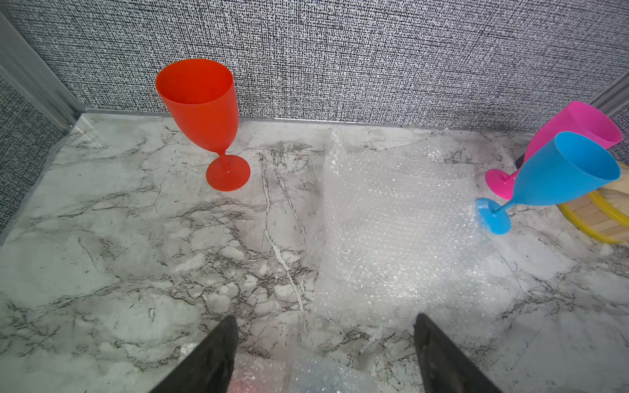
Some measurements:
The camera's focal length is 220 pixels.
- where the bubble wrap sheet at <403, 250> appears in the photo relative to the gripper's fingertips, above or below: above
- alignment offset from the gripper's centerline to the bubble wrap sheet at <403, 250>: right 13.5cm, down 14.7cm
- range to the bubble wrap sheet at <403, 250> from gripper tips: 30.4cm
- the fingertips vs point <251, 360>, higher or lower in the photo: higher
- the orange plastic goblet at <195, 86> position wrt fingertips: left 16.3cm, up 8.3cm, forward 25.3cm
